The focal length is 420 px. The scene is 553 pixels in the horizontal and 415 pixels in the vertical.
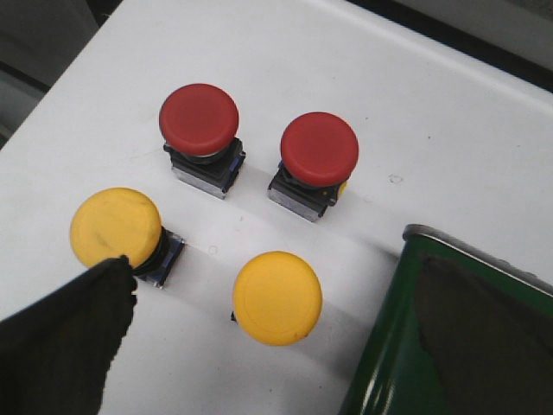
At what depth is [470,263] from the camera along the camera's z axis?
0.194 m

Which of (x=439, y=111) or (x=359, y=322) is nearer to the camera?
(x=359, y=322)

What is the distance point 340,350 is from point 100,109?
0.214 meters

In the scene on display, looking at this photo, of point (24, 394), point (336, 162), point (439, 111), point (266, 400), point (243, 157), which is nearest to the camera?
point (24, 394)

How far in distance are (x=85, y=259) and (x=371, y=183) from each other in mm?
176

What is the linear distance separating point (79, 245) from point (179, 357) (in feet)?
0.310

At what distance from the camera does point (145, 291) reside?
0.812ft

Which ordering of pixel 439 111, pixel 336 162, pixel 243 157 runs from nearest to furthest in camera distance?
pixel 336 162 < pixel 243 157 < pixel 439 111

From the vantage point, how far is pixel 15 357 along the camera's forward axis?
0.200ft

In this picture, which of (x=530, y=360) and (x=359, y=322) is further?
(x=359, y=322)

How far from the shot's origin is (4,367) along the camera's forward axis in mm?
59

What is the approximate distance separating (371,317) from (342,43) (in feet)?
0.631

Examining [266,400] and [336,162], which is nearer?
[336,162]

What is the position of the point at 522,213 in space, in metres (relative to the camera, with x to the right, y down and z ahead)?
(0.159, 0.016, 0.277)

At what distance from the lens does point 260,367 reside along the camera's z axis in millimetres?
237

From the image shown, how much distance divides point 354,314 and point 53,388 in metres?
0.203

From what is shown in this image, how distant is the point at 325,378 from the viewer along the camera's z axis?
0.776 ft

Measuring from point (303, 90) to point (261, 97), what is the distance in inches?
1.19

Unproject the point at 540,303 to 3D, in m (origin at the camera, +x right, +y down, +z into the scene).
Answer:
(0.117, 0.051, 0.189)

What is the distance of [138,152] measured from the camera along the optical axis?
0.899ft

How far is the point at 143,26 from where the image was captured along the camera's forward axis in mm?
305

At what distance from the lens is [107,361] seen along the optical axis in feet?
0.281

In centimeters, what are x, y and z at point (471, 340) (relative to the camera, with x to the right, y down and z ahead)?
(3.7, 2.9, 8.1)
